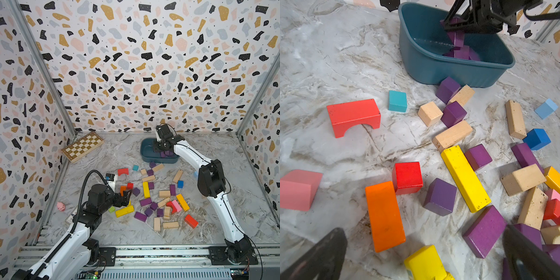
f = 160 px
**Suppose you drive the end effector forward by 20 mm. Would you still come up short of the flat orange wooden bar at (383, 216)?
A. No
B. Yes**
B

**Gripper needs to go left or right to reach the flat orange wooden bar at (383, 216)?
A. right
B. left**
B

